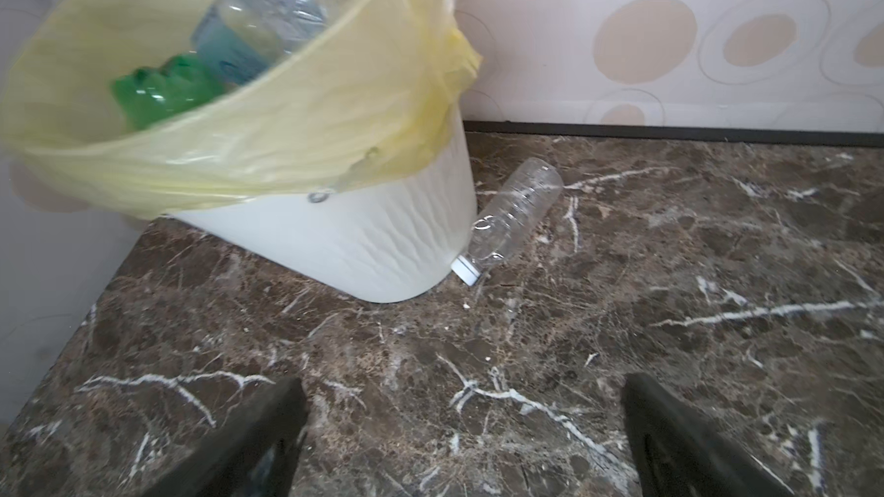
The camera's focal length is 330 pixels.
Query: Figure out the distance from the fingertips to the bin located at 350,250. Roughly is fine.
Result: 18 centimeters
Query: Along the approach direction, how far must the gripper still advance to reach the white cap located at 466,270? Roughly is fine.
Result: 23 centimeters
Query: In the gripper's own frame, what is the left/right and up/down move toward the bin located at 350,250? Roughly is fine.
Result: left: 8 centimeters / down: 6 centimeters
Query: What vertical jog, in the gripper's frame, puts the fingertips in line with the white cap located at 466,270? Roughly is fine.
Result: down: 14 centimeters
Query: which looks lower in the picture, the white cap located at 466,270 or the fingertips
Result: the fingertips
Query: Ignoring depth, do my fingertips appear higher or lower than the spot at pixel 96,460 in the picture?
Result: higher
